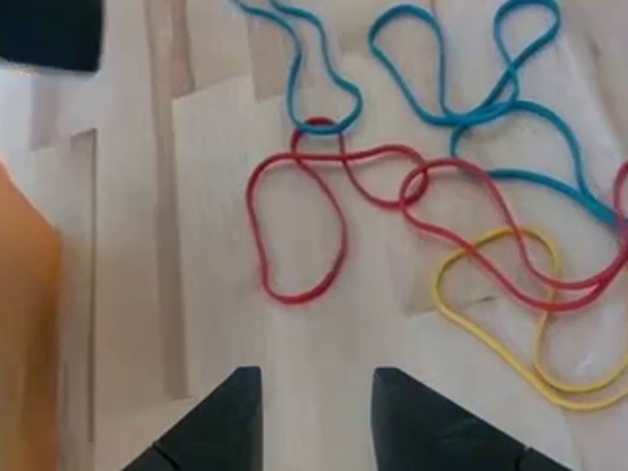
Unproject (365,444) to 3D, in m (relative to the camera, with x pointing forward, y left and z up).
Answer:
(0.215, -0.018, -0.073)

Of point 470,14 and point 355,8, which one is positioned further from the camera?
point 355,8

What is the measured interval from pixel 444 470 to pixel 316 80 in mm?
245

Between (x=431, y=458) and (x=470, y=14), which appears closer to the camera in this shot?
(x=431, y=458)

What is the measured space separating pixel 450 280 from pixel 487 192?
0.125 ft

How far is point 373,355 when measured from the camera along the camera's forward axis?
0.230 metres

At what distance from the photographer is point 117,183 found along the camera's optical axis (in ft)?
0.998

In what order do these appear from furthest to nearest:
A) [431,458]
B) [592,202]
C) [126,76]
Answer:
[126,76] > [592,202] > [431,458]

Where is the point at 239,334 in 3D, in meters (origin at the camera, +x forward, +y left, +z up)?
(0.248, 0.030, -0.040)

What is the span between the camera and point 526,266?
0.230 metres

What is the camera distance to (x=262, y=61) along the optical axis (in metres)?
0.313

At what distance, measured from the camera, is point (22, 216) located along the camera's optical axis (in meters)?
0.267

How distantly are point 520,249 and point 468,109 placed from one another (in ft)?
0.224

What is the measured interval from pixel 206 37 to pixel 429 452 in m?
0.294

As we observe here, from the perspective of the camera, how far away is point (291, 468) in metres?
0.218

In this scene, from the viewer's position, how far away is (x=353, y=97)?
0.287 meters

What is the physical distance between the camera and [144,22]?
1.158 ft

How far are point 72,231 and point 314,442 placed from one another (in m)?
0.160

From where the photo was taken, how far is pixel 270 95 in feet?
0.987

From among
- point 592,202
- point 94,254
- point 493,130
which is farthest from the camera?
point 94,254

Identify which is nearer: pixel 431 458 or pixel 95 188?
pixel 431 458

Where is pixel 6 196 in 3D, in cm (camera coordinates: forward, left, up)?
(25.9, 13.1, 1.7)

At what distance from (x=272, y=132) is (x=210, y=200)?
42 mm
